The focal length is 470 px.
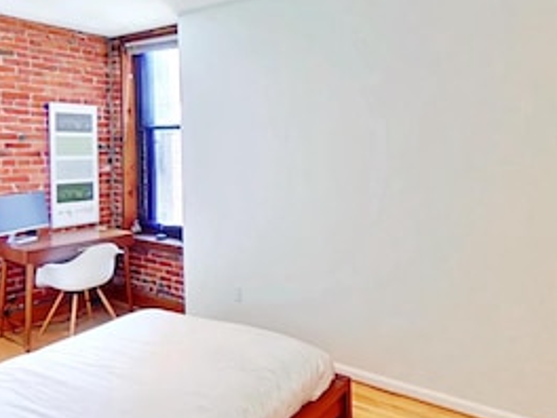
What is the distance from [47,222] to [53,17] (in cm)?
176

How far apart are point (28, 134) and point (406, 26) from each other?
11.3 ft

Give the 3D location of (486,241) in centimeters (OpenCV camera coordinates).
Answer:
(114, 16, 242)

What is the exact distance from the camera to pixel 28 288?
3.92 metres

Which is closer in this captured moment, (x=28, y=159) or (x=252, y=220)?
(x=252, y=220)

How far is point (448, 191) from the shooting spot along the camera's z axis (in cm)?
252

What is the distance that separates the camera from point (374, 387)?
301 cm

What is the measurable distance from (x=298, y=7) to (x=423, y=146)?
1290mm

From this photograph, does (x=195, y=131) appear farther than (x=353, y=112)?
Yes

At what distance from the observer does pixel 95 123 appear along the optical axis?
15.8 feet

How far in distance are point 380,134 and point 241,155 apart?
3.84 ft

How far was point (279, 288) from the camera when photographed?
342 cm

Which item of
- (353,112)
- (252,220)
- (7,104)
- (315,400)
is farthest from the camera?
(7,104)

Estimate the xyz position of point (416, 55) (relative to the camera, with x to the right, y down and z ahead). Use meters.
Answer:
(0.82, -0.90, 2.51)

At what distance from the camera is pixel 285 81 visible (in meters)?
3.15

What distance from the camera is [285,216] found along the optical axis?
3321mm

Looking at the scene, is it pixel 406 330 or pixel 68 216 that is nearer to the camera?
pixel 406 330

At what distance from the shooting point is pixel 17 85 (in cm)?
430

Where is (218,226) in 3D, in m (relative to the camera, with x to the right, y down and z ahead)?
(-0.40, 0.08, 3.77)

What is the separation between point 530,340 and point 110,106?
427cm

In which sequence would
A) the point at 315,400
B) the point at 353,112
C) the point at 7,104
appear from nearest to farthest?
1. the point at 315,400
2. the point at 353,112
3. the point at 7,104

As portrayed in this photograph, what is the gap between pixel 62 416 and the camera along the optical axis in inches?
80.1

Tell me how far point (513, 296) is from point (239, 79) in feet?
7.60
